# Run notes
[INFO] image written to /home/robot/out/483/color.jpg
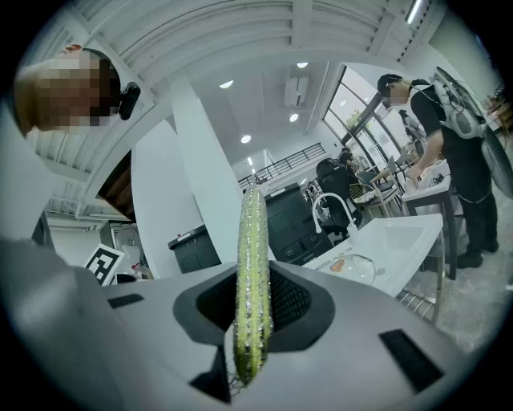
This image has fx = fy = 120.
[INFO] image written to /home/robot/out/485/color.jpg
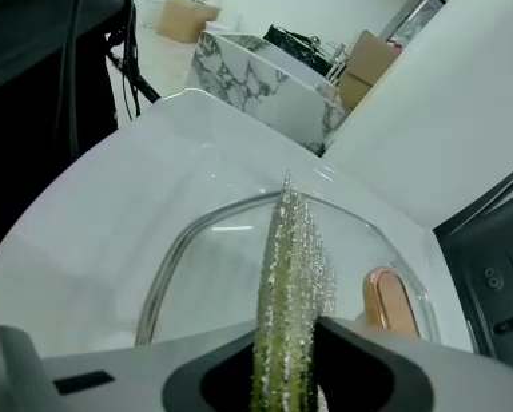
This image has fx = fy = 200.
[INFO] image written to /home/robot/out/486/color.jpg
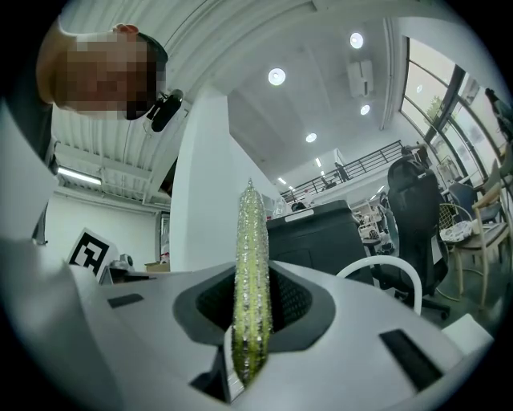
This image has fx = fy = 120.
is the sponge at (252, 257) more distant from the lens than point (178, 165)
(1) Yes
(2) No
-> 2
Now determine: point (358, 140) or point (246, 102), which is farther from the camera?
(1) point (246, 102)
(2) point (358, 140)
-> 2
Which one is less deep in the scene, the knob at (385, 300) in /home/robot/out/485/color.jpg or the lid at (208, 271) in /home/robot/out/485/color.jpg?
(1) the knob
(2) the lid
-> 1
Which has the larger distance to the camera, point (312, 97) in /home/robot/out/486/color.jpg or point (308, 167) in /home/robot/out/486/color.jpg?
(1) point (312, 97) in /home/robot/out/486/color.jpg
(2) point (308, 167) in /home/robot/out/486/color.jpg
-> 2
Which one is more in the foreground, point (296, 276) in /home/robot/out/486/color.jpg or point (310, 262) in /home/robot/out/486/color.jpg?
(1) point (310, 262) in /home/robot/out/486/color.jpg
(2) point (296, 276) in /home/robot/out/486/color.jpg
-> 2
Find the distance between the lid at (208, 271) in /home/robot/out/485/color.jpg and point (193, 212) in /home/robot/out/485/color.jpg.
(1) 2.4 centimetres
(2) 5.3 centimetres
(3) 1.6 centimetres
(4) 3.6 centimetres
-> 2
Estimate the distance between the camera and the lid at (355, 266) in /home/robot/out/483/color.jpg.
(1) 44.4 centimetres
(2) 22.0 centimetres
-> 1
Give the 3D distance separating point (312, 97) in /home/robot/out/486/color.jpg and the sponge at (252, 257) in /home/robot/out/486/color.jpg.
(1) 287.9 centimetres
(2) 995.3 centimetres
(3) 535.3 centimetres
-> 3
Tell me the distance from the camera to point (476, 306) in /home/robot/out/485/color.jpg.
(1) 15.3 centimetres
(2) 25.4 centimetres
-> 2
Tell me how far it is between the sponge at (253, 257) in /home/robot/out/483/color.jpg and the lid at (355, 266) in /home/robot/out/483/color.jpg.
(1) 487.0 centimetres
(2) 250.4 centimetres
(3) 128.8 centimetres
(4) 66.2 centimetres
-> 4
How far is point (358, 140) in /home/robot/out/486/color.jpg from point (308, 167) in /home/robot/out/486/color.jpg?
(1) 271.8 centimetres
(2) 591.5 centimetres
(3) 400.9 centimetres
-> 1
